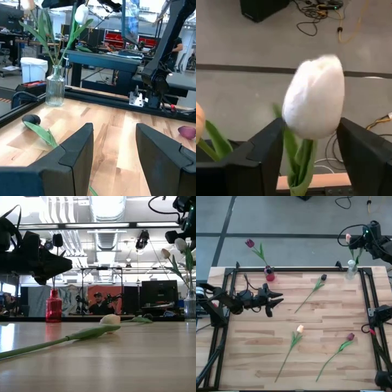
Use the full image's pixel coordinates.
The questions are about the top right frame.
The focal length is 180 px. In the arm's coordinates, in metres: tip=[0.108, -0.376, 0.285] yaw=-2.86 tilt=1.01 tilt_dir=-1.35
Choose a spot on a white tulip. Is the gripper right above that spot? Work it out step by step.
White tulip: pixel (315, 101)
Where the gripper would land: (315, 126)
Gap right in the picture: about -0.005 m
Gap up in the picture: about 0.002 m
Picture right, in the arm's axes = (cos(yaw), sin(yaw)) = (cos(-2.86), sin(-2.86)) = (-0.961, -0.278)
Picture up, in the arm's axes = (-sin(yaw), cos(yaw)) = (0.278, -0.961)
Move = gap right * picture right + gap up * picture up = -0.005 * (-0.961, -0.278) + 0.002 * (0.278, -0.961) = (0.005, -0.001) m
Target = tip + move = (0.108, -0.376) + (0.005, -0.001) = (0.113, -0.377) m
Distance to move = sqrt(0.005^2 + (-0.001)^2) = 0.005 m
Lined up (within 0.02 m)? 0.005 < 0.02, so yes
